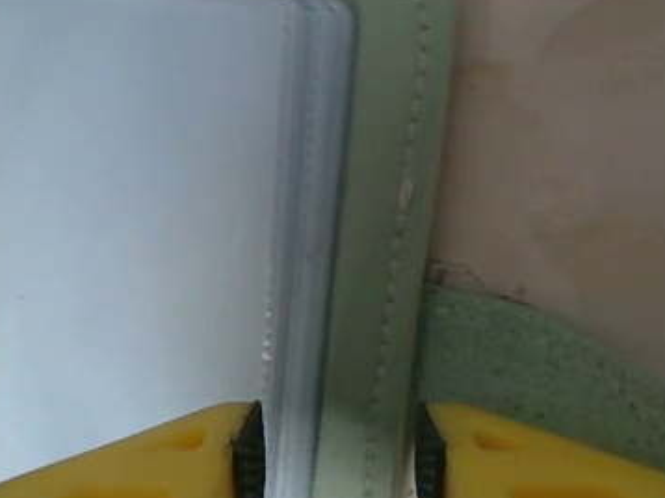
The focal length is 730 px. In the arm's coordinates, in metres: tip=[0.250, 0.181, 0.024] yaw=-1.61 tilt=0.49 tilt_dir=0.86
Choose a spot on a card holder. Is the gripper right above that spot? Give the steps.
Card holder: at (383, 192)
Spot straight below the gripper: (367, 404)
Offset right in the image ≈ 0.003 m
Offset up in the image ≈ 0.031 m
Image right, in the arm's axes = (cos(yaw), sin(yaw)) = (cos(-1.61), sin(-1.61)) = (-0.039, -0.999)
Image up, in the arm's axes = (-sin(yaw), cos(yaw)) = (0.999, -0.039)
Move = offset right · image right + offset up · image up = 0.003 · (-0.039, -0.999) + 0.031 · (0.999, -0.039) = (0.031, -0.004) m
Goal = tip + move = (0.250, 0.181) + (0.031, -0.004) = (0.281, 0.177) m
Length of the move = √(0.031² + (-0.004)²) = 0.031 m
Lined up (within 0.02 m)? 0.031 ≥ 0.02, so no
